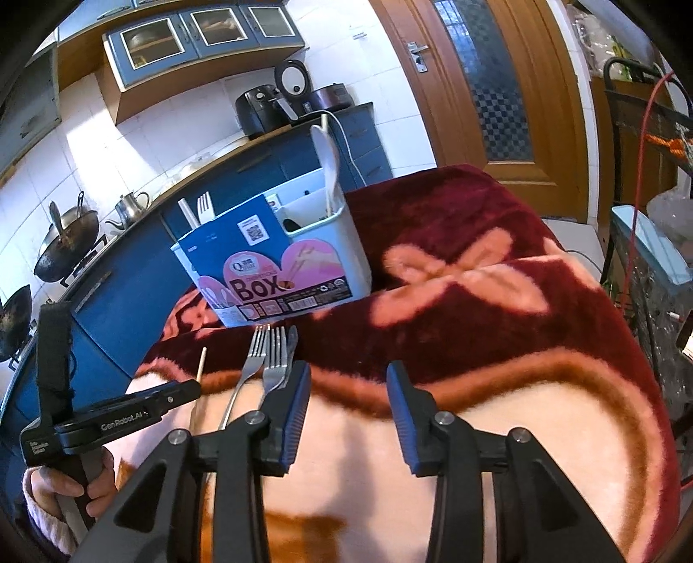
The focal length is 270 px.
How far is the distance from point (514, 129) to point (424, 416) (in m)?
1.42

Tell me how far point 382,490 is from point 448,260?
21.5 centimetres

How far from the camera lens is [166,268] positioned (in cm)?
62.1

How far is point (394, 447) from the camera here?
130 millimetres

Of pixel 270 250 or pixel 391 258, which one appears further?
pixel 391 258

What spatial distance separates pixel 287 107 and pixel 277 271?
1.12 meters

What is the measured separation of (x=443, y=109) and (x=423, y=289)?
1304 millimetres

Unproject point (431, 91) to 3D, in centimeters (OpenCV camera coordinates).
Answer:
(41.6, -103.6, 96.4)

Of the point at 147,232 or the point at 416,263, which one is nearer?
the point at 416,263

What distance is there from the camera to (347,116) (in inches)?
43.21

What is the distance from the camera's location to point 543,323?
14.3 centimetres

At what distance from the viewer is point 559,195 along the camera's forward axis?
0.96 m

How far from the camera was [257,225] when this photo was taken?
0.20 metres

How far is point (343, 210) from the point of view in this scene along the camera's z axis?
219mm

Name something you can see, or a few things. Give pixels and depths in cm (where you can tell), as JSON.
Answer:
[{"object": "black air fryer", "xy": [259, 108], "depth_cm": 92.7}, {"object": "steel kettle", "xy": [129, 205], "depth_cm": 75.6}, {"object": "dark wok", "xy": [65, 242]}, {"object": "brown wooden door", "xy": [497, 87]}]

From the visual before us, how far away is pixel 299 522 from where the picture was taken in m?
0.11

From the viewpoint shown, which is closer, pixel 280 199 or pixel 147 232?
pixel 280 199

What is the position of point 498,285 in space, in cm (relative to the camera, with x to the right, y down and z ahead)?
(11.7, -1.2, 18.3)
